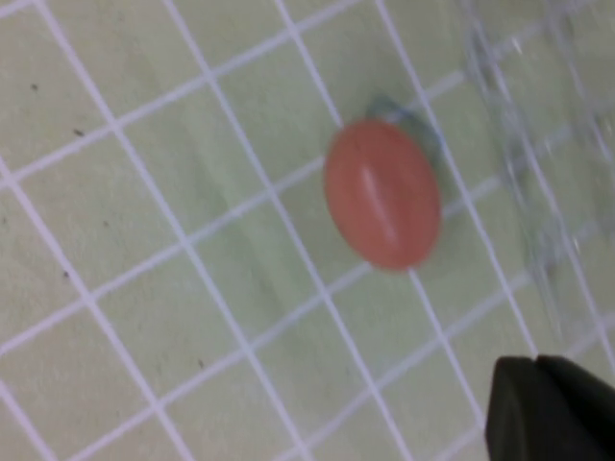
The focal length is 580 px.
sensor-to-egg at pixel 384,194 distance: 22 cm
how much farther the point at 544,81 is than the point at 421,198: 6 cm
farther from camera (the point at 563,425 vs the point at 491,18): the point at 491,18
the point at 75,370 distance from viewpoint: 22 cm
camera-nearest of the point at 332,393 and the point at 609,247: the point at 332,393
